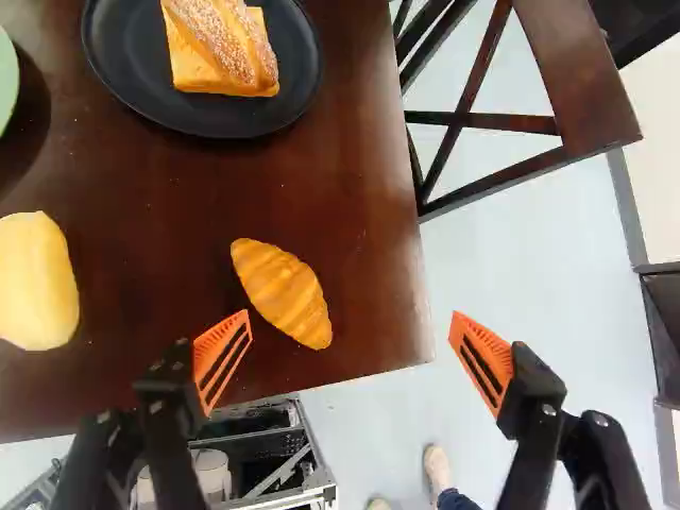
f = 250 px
From the sandwich @ [223, 48] to the spot at pixel [214, 134] it is 7.8 cm.
The estimated depth of the black plate @ [138, 83] from the camera is 25.8 cm.
The scene depth at the spot at pixel [506, 279] is 139.8 cm.
